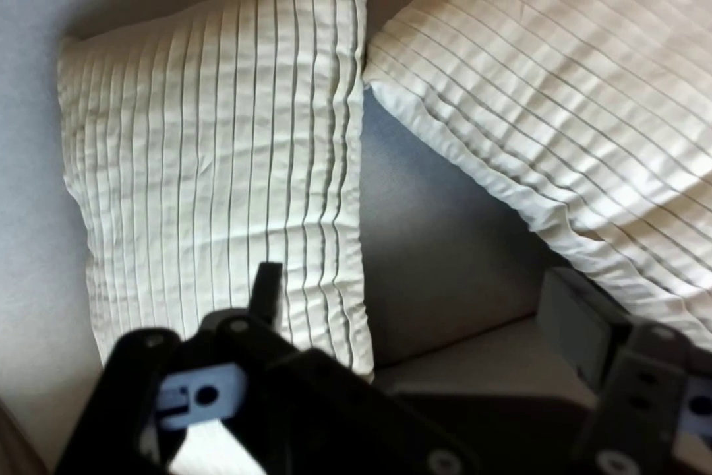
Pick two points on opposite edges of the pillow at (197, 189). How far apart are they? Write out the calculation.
Real size ≈ 23.8 cm
Endpoints: (70, 192), (358, 186)
Apparent size = √((358 - 70)² + (192 - 186)²) = 288 px
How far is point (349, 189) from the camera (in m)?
0.371
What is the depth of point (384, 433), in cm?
7.4
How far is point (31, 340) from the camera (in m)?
0.548
